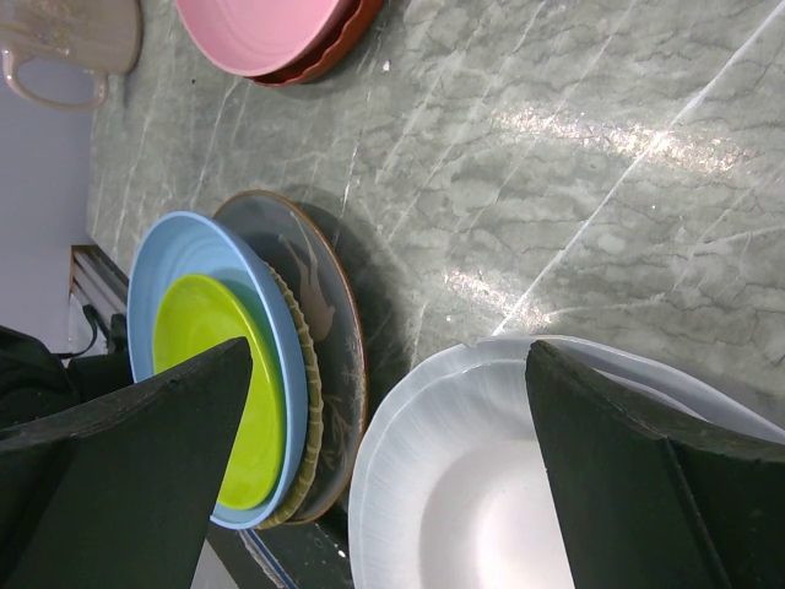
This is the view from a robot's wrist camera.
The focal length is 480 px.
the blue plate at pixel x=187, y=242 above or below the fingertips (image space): Above.
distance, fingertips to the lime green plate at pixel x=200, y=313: 20.5 centimetres.
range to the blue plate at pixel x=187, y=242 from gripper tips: 22.1 centimetres.
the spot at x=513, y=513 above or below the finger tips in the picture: Below.
